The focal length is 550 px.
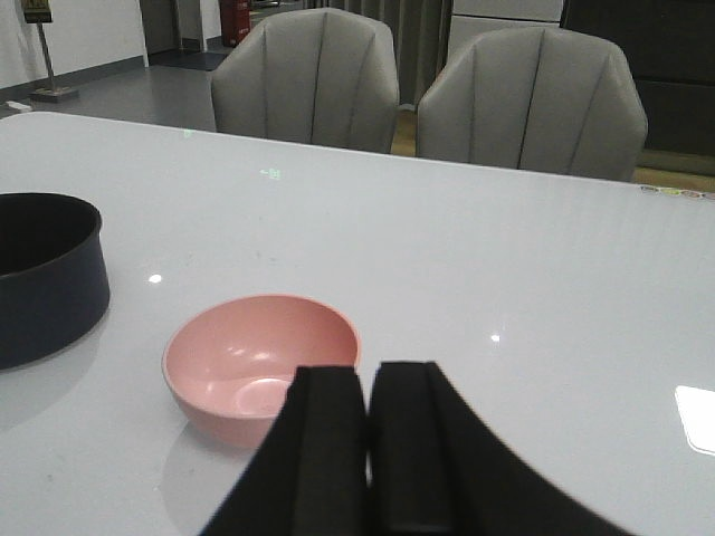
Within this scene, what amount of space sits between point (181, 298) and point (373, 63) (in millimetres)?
936

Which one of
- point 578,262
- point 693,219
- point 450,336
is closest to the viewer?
point 450,336

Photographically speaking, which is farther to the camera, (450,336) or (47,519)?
(450,336)

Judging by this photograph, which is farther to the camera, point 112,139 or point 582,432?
point 112,139

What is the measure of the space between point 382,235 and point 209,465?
1.218 ft

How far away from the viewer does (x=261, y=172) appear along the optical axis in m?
0.844

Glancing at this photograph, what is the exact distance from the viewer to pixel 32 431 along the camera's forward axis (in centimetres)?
38.8

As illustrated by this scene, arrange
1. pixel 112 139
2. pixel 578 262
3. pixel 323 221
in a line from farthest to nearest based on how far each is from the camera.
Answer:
pixel 112 139 → pixel 323 221 → pixel 578 262

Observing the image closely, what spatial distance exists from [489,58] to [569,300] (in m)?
0.842

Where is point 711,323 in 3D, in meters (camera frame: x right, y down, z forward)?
(0.347, 0.066, 0.538)

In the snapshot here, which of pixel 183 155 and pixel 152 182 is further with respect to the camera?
pixel 183 155

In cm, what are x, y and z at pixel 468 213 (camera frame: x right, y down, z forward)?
(15.5, -5.6, 74.1)

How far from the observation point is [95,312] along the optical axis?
19.08 inches

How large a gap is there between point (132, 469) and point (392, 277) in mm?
315

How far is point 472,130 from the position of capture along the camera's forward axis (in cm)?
127.2

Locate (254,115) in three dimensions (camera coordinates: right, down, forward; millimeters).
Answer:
(-254, -357, 1408)

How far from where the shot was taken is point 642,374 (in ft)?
1.533

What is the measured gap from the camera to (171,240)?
2.103ft

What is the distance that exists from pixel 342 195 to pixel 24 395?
468 mm

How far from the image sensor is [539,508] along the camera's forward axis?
0.068 metres

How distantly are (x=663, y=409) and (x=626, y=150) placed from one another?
2.676 ft

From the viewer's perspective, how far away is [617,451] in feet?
1.288

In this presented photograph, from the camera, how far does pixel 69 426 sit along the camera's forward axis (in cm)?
39.4
